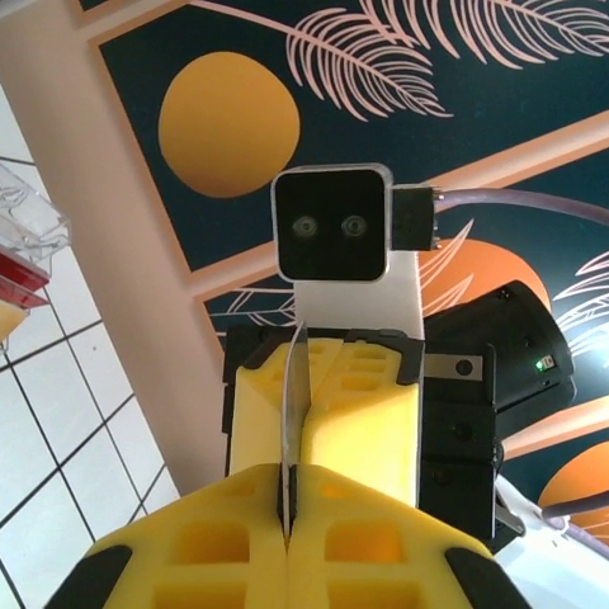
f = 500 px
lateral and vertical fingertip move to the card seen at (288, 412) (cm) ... right: 0.0, up: 0.9
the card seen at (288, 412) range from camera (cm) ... 10.0
